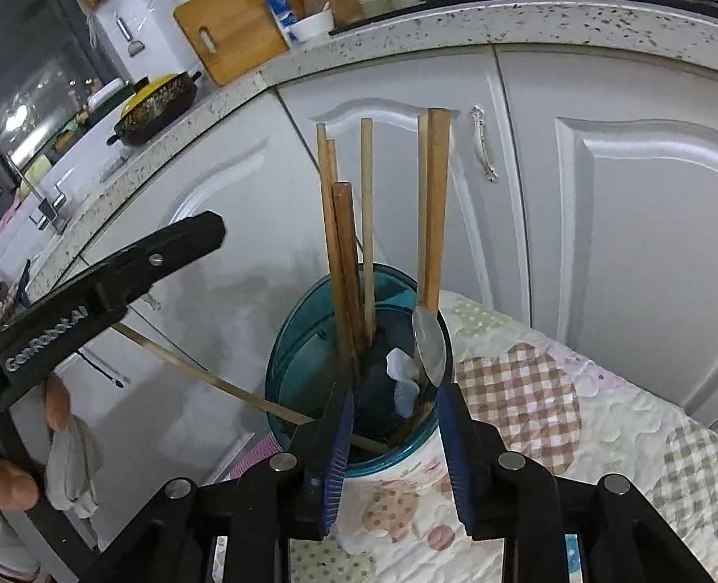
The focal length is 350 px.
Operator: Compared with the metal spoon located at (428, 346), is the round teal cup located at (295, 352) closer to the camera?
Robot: no
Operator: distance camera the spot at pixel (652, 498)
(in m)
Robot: Estimated at 0.153 m.
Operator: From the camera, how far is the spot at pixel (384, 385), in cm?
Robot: Roughly 23.4 cm.
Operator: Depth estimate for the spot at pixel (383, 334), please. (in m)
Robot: Approximately 0.239 m.
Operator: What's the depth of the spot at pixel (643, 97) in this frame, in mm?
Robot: 201 mm or so.
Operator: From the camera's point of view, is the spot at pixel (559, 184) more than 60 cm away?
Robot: no
